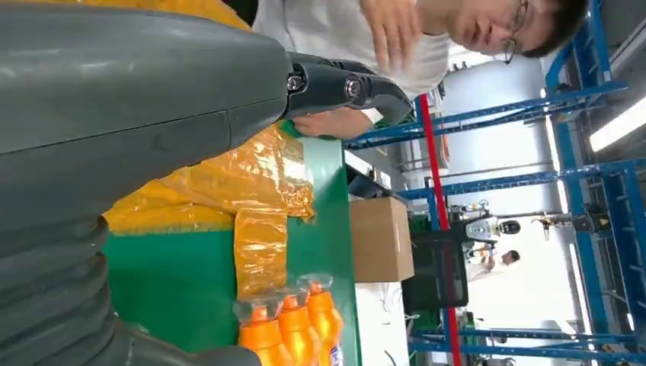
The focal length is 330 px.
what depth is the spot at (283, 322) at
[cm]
Approximately 46.2 centimeters.

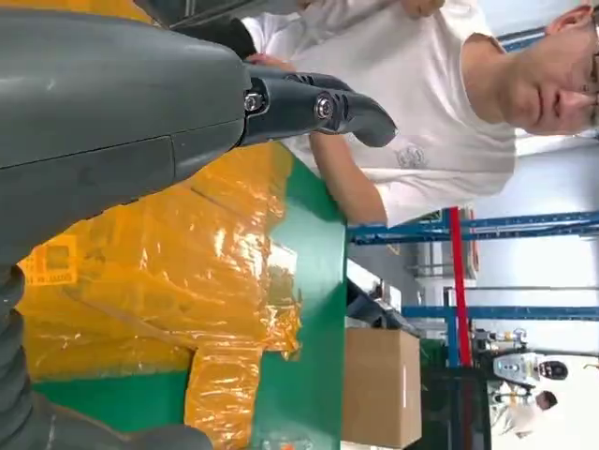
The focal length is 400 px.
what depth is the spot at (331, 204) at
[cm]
Approximately 82.2 centimeters.

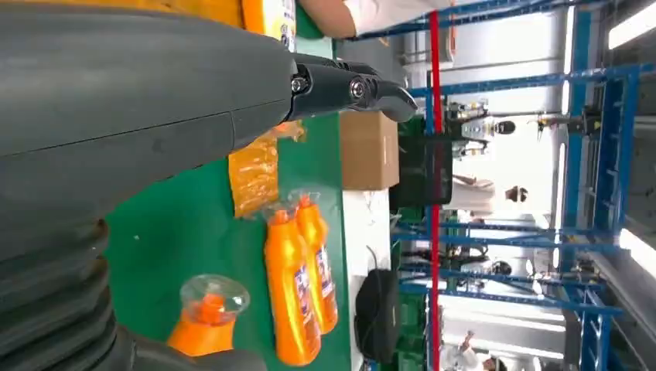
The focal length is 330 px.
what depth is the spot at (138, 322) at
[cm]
Approximately 35.4 centimeters.

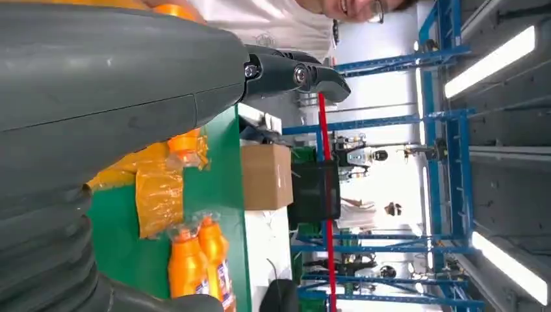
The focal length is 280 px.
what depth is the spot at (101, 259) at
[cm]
Approximately 40.4 centimeters.

